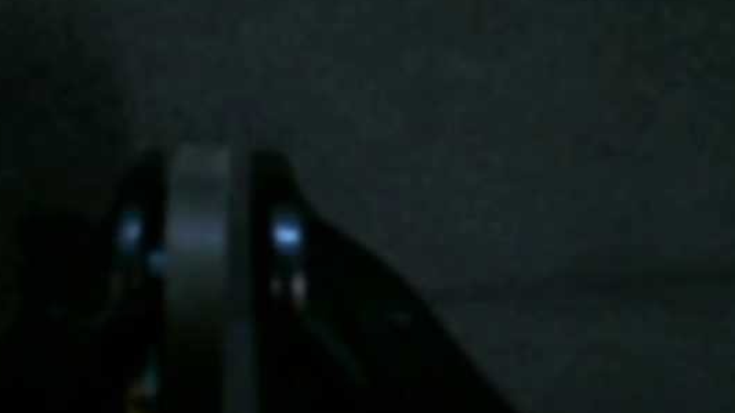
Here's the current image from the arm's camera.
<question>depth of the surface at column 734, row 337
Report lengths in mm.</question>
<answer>200</answer>
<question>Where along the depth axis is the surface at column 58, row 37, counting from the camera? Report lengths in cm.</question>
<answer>13.6</answer>
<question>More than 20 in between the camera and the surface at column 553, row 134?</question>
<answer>no</answer>
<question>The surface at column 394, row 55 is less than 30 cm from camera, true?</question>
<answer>yes</answer>
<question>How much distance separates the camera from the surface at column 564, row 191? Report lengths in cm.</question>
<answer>17.6</answer>
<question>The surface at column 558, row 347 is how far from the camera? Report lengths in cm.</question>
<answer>18.5</answer>
